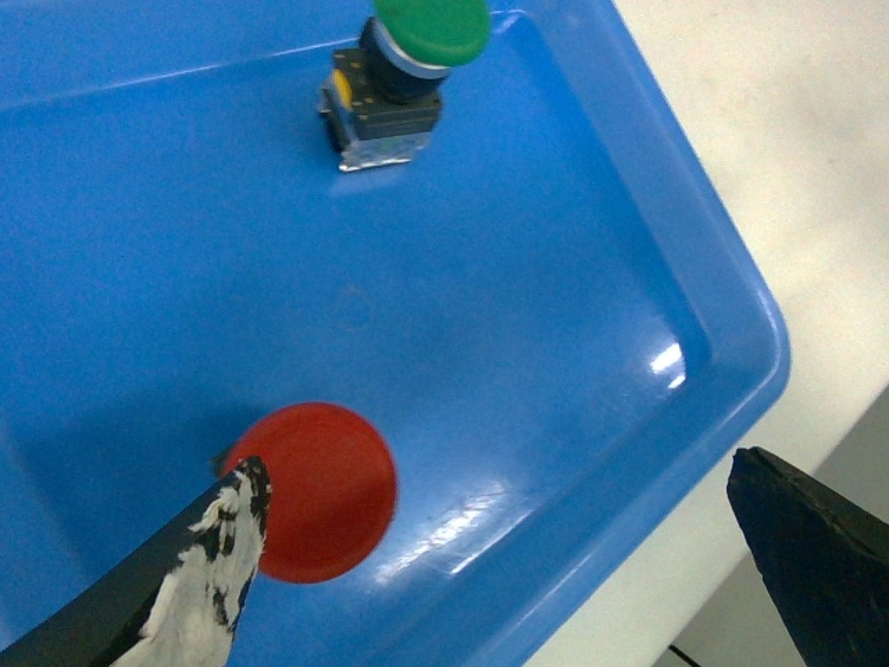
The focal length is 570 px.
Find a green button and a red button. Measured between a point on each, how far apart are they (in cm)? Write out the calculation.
Green button: pixel (442, 34), depth ~ 16.5 cm
Red button: pixel (328, 459), depth ~ 12.6 cm
Offset across the image ~ 12.0 cm
Depth offset = 16.5 - 12.6 = 3.9 cm
Total distance = sqrt(offset across the image**2 + depth offset**2) = sqrt(12.0**2 + 3.9**2) = 12.6 cm
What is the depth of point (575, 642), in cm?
22.7
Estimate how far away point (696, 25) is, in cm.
36.1
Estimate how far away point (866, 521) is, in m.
0.076
